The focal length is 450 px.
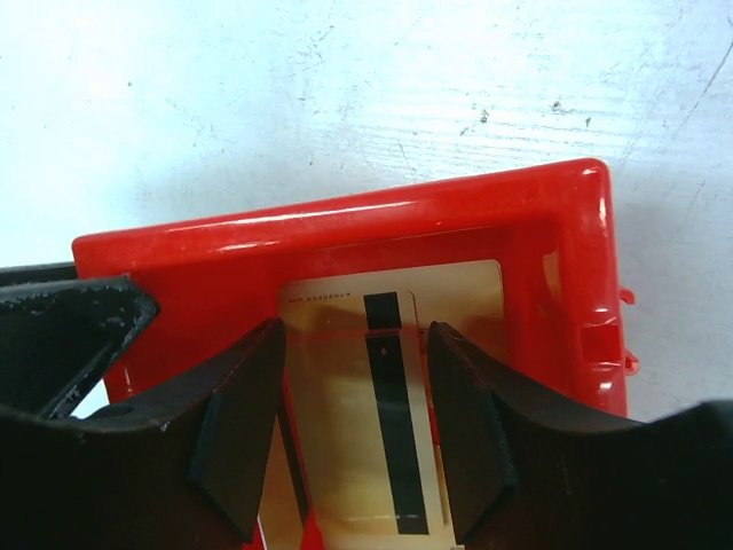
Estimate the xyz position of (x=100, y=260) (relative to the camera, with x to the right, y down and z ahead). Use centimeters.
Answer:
(-6.3, -0.3, 10.8)

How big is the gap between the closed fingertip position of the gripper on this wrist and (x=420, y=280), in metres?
0.028

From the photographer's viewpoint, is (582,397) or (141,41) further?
(141,41)

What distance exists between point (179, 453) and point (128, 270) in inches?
2.36

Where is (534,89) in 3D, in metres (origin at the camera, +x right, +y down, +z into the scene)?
(0.058, -0.062, 0.152)

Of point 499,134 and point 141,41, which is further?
point 141,41

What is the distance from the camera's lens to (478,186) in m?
0.089

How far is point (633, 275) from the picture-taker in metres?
0.149

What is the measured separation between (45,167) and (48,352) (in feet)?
0.742

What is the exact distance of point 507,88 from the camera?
0.510 ft

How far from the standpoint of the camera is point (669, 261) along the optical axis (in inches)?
5.67

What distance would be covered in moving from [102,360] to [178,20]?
0.177 meters

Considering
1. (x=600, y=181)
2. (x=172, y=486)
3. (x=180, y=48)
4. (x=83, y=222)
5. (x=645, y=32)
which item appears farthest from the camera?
(x=83, y=222)

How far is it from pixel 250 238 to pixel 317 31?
0.121 metres

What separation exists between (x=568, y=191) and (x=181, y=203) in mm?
193

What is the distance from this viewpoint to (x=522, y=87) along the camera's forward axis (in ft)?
0.503

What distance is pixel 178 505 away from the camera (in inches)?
2.54

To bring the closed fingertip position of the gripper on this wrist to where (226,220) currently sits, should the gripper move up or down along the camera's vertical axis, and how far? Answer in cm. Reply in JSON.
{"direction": "up", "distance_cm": 3.0}

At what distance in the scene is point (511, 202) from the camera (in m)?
0.089

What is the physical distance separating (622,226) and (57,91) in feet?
0.955

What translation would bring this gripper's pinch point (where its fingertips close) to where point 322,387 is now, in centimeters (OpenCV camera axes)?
(-1.3, 2.4, 1.8)

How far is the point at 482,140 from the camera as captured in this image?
6.37 inches

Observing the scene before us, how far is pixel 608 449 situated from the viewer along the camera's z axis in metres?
0.045

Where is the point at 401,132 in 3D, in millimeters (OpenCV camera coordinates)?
(14, -54, 174)

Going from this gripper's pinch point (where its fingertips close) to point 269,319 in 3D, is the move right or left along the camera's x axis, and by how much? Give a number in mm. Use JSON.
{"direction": "left", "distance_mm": 26}

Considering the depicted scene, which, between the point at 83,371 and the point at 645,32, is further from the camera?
the point at 645,32

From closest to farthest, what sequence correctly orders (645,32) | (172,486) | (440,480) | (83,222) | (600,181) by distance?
(172,486), (600,181), (645,32), (440,480), (83,222)
